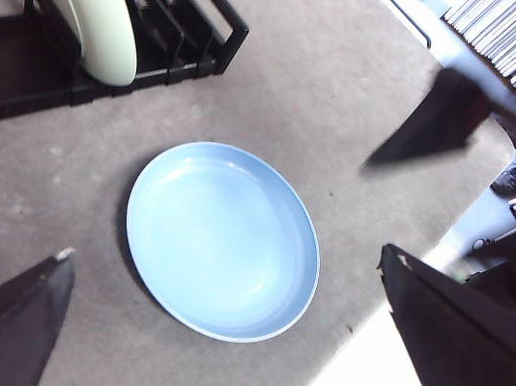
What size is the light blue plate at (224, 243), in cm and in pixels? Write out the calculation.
Real size ≈ 19.8 cm
Edges: (146, 165), (299, 318)
Apparent size = sqrt((299 - 146)^2 + (318 - 165)^2) = 216 px
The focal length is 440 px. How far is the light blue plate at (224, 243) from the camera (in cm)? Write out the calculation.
Depth = focal length * real size / apparent size = 440 * 19.8 / 216 = 40.3 cm
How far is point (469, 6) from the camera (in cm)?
315.1
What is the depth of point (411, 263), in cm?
10.6
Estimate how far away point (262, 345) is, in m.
0.39
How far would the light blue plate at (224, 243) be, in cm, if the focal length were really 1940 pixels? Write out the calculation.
Depth = focal length * real size / apparent size = 1940 * 19.8 / 216 = 177.8 cm
